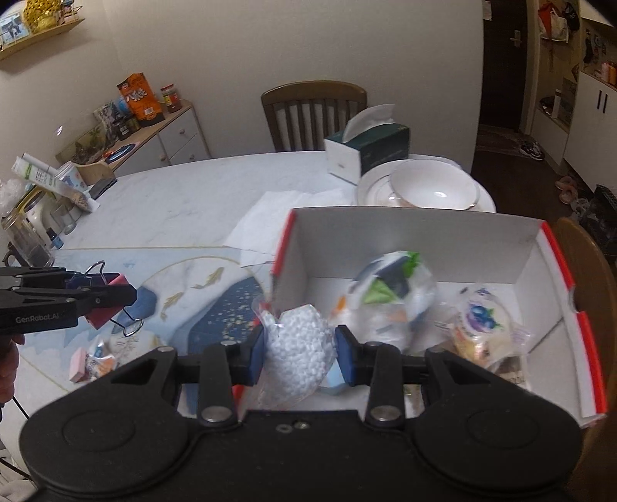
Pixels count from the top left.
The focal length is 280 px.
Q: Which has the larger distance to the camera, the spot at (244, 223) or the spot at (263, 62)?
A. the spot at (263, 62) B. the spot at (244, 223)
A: A.
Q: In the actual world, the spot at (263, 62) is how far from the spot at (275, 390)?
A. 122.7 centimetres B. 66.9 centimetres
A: A.
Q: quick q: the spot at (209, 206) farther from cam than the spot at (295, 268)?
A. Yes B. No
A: A.
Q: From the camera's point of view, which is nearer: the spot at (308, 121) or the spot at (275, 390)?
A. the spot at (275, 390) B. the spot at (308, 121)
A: A.
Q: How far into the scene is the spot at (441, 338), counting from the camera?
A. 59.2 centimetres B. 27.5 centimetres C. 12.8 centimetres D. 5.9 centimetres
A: B.
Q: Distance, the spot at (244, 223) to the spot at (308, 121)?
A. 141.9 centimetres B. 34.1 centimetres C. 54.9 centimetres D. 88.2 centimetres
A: D.
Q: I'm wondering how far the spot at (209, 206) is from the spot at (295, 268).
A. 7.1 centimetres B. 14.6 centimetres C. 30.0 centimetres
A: C.
